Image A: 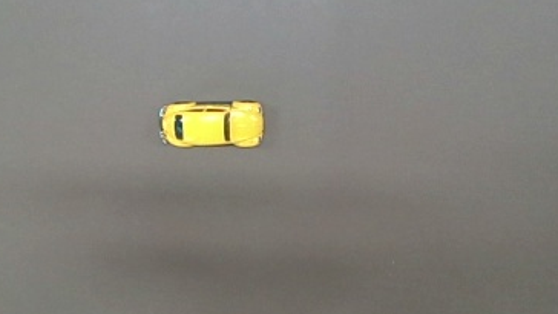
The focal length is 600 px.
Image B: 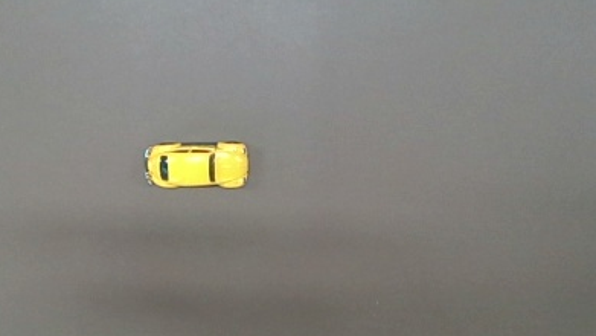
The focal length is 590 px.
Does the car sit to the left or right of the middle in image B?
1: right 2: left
2: left
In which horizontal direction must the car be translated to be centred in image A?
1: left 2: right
2: right
